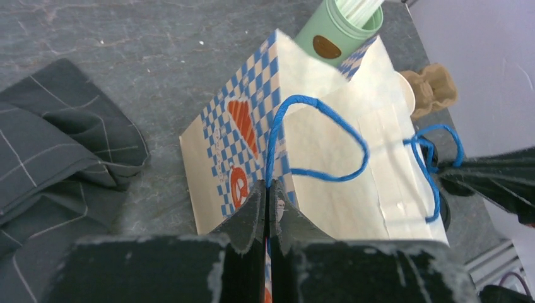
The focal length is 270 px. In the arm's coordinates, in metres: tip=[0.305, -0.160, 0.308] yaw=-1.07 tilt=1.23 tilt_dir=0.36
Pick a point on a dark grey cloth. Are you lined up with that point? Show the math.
Dark grey cloth: at (75, 154)
Where the gripper would land if lowered vertically: (195, 223)
Gap right in the picture ≈ -0.141 m
Gap up in the picture ≈ 0.058 m
Picture right, in the arm's axes = (cos(yaw), sin(yaw)) = (cos(-1.07), sin(-1.07)) = (0.480, -0.877)
Picture up, in the arm's axes = (-sin(yaw), cos(yaw)) = (0.877, 0.480)
Move = gap right × picture right + gap up × picture up = -0.141 × (0.480, -0.877) + 0.058 × (0.877, 0.480) = (-0.017, 0.151) m
Goal = tip + move = (0.305, -0.160) + (-0.017, 0.151) = (0.288, -0.009) m
Length of the move = √((-0.017)² + 0.151²) = 0.152 m
Lined up (within 0.02 m)? 0.152 ≥ 0.02, so no
